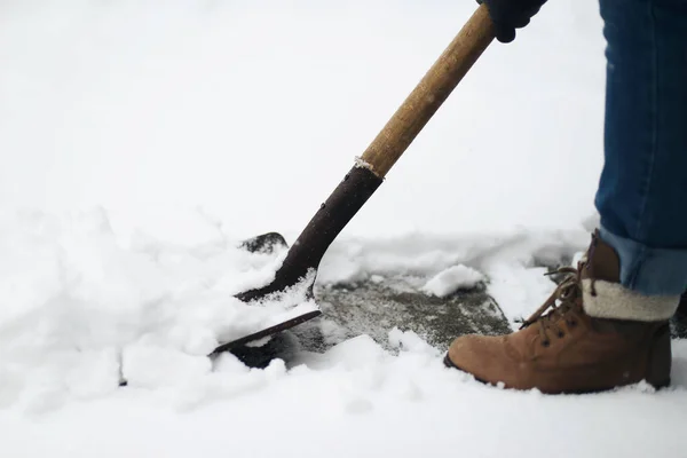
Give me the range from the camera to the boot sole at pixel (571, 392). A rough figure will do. That's 101 centimetres.
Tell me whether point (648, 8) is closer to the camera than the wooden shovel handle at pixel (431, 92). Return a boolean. True
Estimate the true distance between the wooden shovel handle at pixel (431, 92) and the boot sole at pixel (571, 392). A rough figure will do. About 42 centimetres.
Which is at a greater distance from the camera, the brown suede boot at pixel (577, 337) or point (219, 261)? Point (219, 261), by depth.
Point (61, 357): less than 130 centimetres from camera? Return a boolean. True
